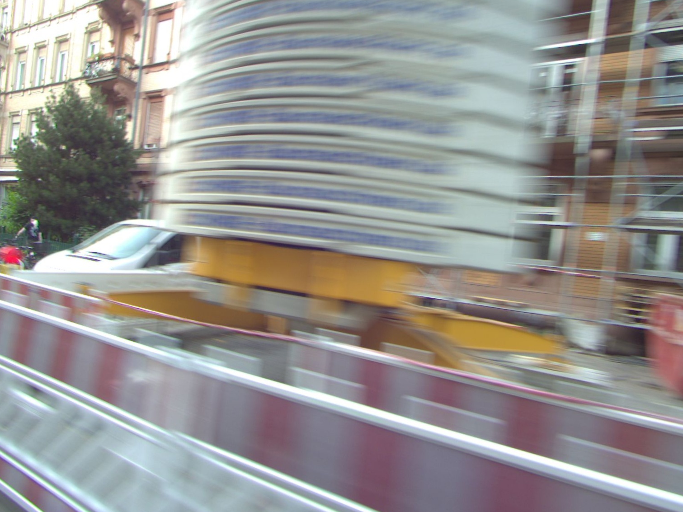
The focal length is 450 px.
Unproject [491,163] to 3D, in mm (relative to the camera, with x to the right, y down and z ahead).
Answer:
(1104, -658, 3409)

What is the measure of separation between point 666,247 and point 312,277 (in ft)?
34.4

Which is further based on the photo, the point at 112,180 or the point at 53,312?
the point at 112,180

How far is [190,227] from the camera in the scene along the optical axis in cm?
385

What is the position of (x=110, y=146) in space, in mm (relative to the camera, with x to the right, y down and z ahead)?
(-8789, -3997, 16581)

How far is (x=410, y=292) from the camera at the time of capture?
10.8ft

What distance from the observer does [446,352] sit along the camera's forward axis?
3462 millimetres

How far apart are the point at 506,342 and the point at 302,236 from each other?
4126mm

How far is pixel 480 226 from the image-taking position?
3398 mm

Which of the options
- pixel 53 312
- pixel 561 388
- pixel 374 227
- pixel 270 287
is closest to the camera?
pixel 374 227

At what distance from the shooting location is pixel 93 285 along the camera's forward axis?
5723mm

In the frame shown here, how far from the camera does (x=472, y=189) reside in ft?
11.1

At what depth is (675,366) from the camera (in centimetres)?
715

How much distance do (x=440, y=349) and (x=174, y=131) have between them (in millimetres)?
3147

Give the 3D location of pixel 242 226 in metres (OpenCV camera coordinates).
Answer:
(-0.78, -0.23, 3.51)

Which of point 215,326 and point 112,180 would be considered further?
point 112,180

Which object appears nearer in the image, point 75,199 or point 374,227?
point 374,227

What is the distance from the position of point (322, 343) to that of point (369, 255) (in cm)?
227

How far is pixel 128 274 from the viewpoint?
6147mm

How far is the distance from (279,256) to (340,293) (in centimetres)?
59

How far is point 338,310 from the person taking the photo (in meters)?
3.53

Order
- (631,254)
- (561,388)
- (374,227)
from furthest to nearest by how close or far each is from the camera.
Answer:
(631,254), (561,388), (374,227)

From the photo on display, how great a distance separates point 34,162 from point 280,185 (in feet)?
53.4
